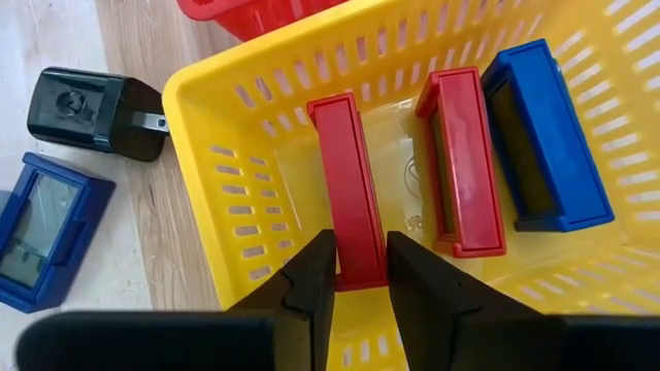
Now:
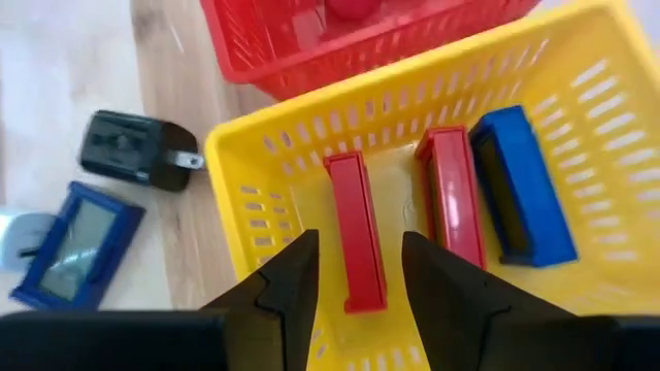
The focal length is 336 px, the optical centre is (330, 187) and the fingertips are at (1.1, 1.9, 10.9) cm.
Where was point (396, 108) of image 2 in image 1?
[393, 50]
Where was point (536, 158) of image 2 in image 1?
[563, 101]
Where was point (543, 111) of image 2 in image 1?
[566, 52]
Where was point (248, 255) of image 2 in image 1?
[219, 224]
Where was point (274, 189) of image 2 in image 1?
[255, 152]
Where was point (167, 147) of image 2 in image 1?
[132, 109]
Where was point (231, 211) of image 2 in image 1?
[197, 174]
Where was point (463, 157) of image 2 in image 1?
[474, 106]
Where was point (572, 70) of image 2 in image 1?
out of view
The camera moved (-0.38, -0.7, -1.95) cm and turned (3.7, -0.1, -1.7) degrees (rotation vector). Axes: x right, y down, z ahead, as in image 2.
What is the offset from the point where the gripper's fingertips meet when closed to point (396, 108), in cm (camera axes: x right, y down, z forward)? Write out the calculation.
In image 1: (393, 50)
Lens distortion: small
Corrected for the turn = (393, 50) rotated by (-3.7, 0.1, 1.7) degrees = (396, 77)
Disparity in y = 77 - 108 = -31 px
Pixels from centre = 77 - 187 = -110 px
Depth = (focal length * move down - pixels from centre * move ahead) / disparity = (336 * (-0.7) - (-110) * (-1.95)) / (-31) = (-235.2 - 214.5) / (-31) = -449.7 / (-31) = 14.5 cm
Right of the camera = (x - centre x) * depth / focal length = (396 - 330) * 14.5 / 336 = 2.8 cm
Down from the camera = (y - centre y) * depth / focal length = (108 - 187) * 14.5 / 336 = -3.4 cm
From the fingertips = (right, down, depth) - fingertips = (2.8, -3.4, 14.5) - (1.1, 1.9, 10.9) = (1.7, -5.3, 3.6) cm
If I closed now, would that point be between the fingertips? no
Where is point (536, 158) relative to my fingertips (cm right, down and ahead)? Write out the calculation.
In image 1: (563, 101)
Lens distortion: small
Corrected for the turn = (563, 101) rotated by (-3.7, 0.1, 1.7) degrees = (563, 131)
Disparity in x = 563 - 536 = 27 px
Pixels from centre = 563 - 330 = 233 px
Depth = (focal length * move right - pixels from centre * move ahead) / disparity = (336 * (-0.38) - 233 * (-1.95)) / 27 = (-127.68 - (-454.35)) / 27 = 326.67 / 27 = 12.1 cm
Right of the camera = (x - centre x) * depth / focal length = (536 - 330) * 12.1 / 336 = 7.4 cm
Down from the camera = (y - centre y) * depth / focal length = (158 - 187) * 12.1 / 336 = -1.0 cm
From the fingertips = (right, down, depth) - fingertips = (7.4, -1.0, 12.1) - (1.1, 1.9, 10.9) = (6.3, -2.9, 1.2) cm
If I closed now, would that point be between the fingertips? no
